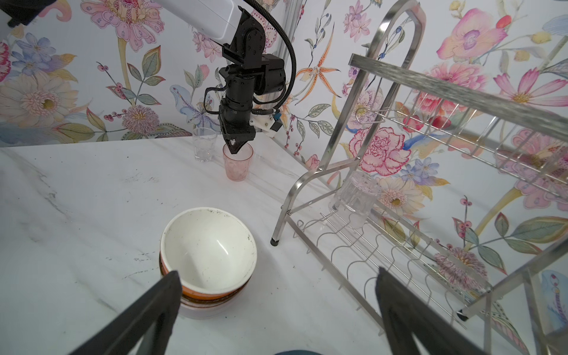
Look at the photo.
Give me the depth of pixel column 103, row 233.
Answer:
0.320m.
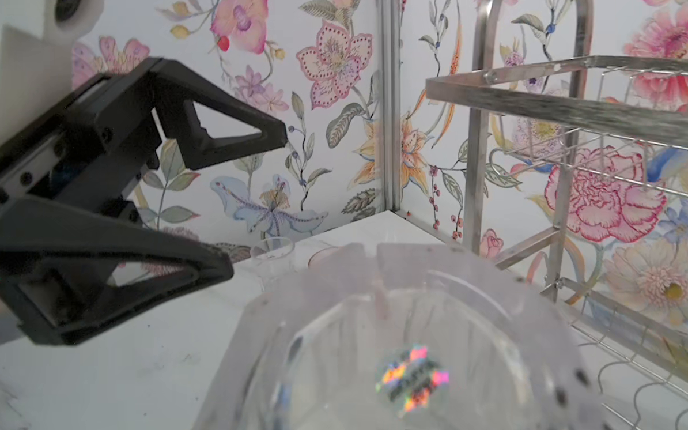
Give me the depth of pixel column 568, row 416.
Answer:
0.085m.
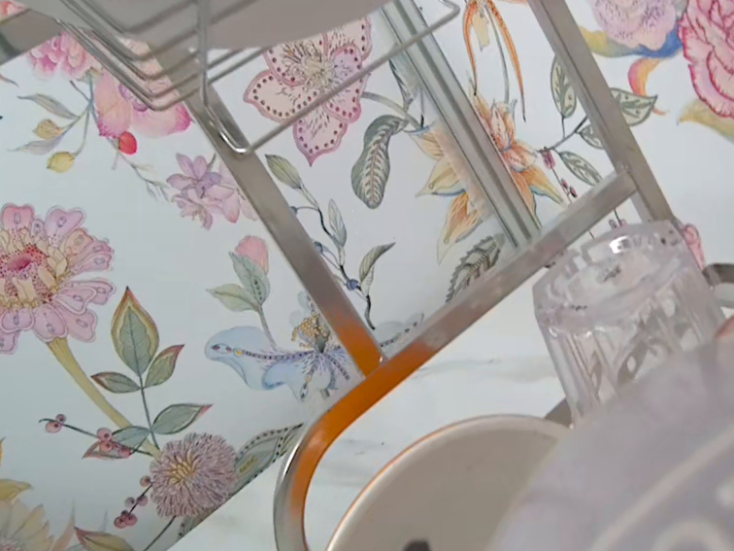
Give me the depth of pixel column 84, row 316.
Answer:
0.734m.
